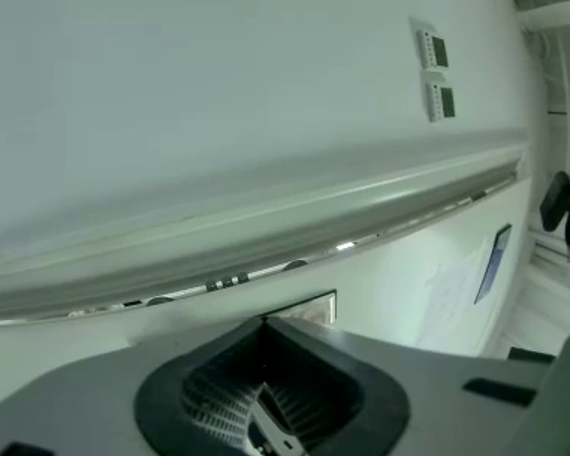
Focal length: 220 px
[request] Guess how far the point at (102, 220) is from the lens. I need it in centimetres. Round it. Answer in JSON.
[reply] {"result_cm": 28}
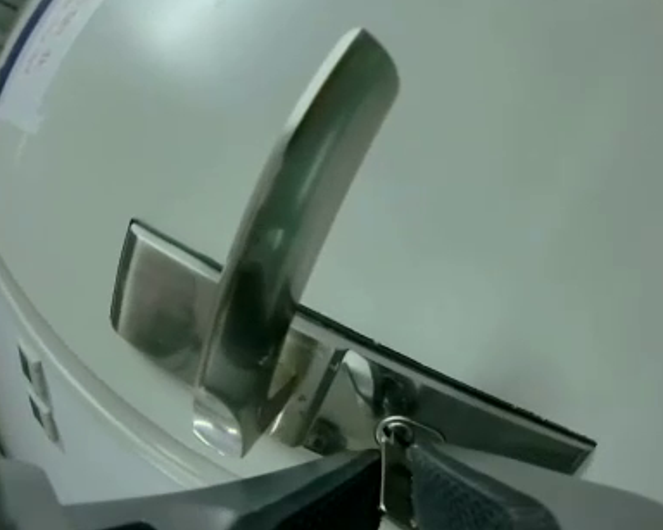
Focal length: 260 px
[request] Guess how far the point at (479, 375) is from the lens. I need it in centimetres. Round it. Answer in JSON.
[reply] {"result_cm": 12}
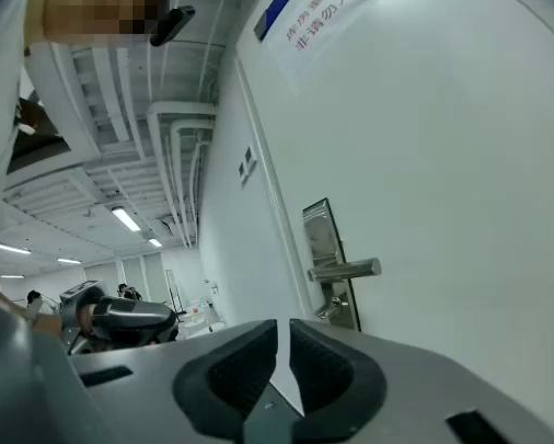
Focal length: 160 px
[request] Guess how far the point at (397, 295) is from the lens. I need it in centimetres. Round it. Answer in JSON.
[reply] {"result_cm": 23}
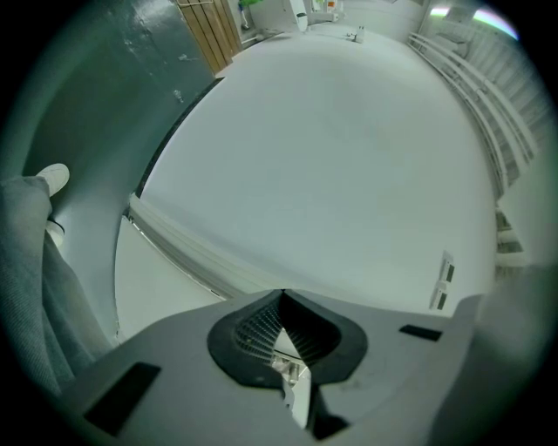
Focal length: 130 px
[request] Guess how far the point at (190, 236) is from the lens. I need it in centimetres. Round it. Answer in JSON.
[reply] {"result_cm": 39}
